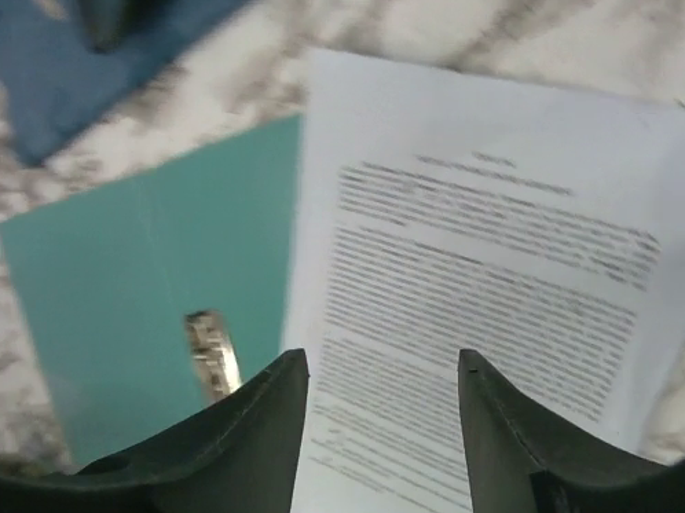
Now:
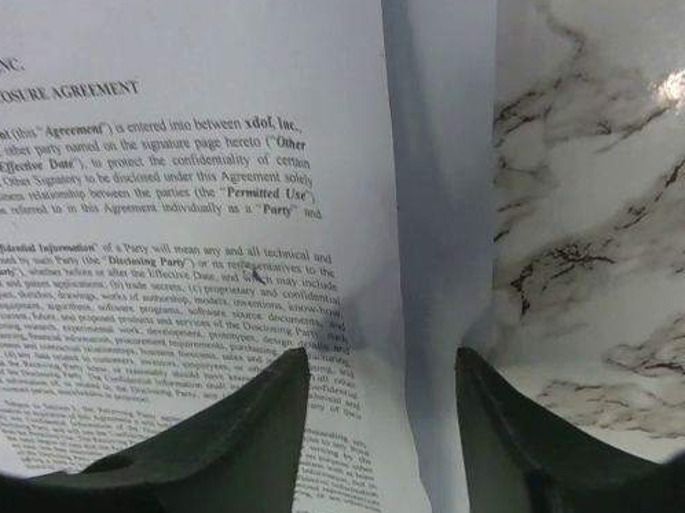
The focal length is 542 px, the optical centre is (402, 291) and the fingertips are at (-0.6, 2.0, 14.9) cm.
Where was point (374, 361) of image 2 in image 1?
[625, 385]
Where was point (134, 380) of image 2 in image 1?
[447, 350]
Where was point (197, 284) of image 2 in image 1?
[534, 303]
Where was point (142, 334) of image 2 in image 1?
[474, 323]
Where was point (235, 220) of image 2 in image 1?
[585, 275]
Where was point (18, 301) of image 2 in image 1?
[406, 278]
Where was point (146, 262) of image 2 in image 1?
[509, 281]
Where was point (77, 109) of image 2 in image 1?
[528, 193]
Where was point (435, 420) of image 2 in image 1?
[633, 433]
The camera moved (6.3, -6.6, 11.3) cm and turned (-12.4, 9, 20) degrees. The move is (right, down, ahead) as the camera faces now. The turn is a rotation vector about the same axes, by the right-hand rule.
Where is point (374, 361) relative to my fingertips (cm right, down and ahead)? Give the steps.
In image 1: (625, 385)
Lens distortion: small
Corrected for the turn = (625, 385) rotated by (12.4, -9, -20) degrees = (530, 204)
Shift in y = 204 - 361 = -157 px
Pixels from centre = 204 - 291 = -87 px
Depth = (focal length · move down - pixels from centre · move ahead) / shift = (542 · (-6.6) - (-87) · 11.3) / (-157) = (-3577.2 - (-983.1)) / (-157) = -2594.1 / (-157) = 16.5 cm
Right of the camera = (x - centre x) · depth / focal length = (374 - 402) · 16.5 / 542 = -0.9 cm
Down from the camera = (y - centre y) · depth / focal length = (361 - 291) · 16.5 / 542 = 2.1 cm
Offset = (right, down, depth) - fingertips = (-0.9, 2.1, 16.5) - (-0.6, 2.0, 14.9) = (-0.3, 0.1, 1.6) cm
Between the fingers? maybe
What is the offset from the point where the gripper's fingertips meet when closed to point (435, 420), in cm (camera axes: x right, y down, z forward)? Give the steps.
In image 1: (633, 433)
Lens distortion: small
Corrected for the turn = (633, 433) rotated by (12.4, -9, -20) degrees = (548, 244)
Shift in y = 244 - 420 = -176 px
Pixels from centre = 244 - 291 = -47 px
Depth = (focal length · move down - pixels from centre · move ahead) / shift = (542 · (-6.6) - (-47) · 11.3) / (-176) = (-3577.2 - (-531.1)) / (-176) = -3046.1 / (-176) = 17.3 cm
Right of the camera = (x - centre x) · depth / focal length = (435 - 402) · 17.3 / 542 = 1.1 cm
Down from the camera = (y - centre y) · depth / focal length = (420 - 291) · 17.3 / 542 = 4.1 cm
Offset = (right, down, depth) - fingertips = (1.1, 4.1, 17.3) - (-0.6, 2.0, 14.9) = (1.7, 2.1, 2.4) cm
Between the fingers? no
